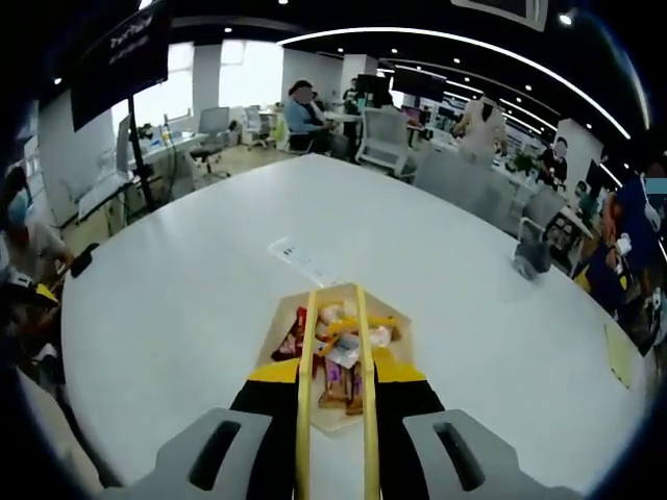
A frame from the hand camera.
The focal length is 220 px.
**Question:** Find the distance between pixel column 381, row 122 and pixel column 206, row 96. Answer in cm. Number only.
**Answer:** 402

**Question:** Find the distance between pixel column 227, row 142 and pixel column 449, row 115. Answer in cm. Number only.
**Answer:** 646

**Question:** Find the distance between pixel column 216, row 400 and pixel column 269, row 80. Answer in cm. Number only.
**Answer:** 578

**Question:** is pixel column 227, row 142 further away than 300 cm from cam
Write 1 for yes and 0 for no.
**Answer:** 0

